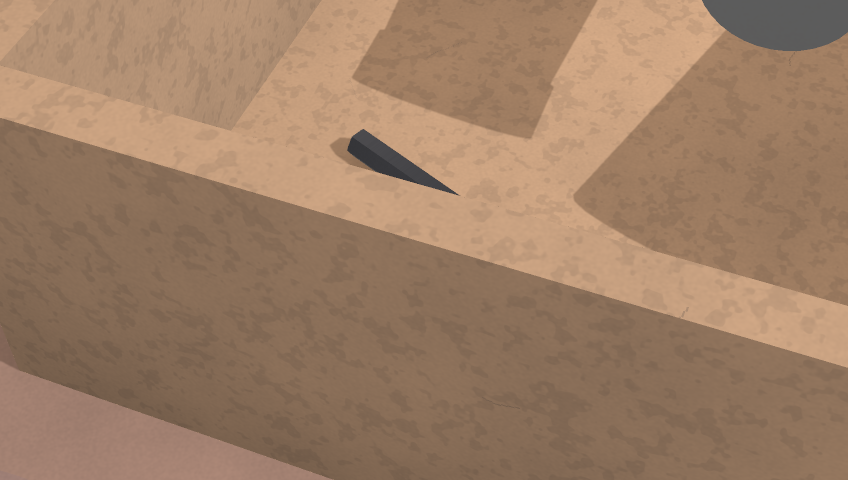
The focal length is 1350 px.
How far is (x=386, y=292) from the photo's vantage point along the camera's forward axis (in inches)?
7.86

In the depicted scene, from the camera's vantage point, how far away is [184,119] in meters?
0.204

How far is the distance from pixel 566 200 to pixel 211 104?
0.079 m

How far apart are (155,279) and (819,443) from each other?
107mm

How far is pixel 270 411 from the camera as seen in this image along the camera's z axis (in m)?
0.239

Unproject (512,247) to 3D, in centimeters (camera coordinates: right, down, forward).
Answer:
(1.2, 0.1, 18.7)

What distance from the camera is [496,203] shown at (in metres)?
0.290

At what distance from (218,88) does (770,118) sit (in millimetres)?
124

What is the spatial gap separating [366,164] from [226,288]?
0.085 metres

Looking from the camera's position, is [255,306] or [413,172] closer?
[255,306]

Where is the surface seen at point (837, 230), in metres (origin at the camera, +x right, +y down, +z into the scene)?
(0.087, -0.002, 0.284)

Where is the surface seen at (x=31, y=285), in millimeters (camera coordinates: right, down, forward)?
(-70, 8, 239)

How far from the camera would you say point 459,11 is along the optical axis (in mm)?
332

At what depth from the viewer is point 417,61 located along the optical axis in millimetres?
320

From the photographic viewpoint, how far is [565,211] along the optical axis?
288 mm

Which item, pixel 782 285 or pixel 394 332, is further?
pixel 782 285

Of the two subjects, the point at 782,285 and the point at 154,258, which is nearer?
the point at 154,258

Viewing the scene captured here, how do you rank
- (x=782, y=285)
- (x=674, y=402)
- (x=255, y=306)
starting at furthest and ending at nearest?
(x=782, y=285) → (x=255, y=306) → (x=674, y=402)

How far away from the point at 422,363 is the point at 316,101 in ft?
0.381

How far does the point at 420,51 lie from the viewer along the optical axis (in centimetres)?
32.2

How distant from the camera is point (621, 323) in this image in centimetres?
18.4

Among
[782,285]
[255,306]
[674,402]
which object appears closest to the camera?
[674,402]

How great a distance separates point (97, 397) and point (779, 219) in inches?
5.72
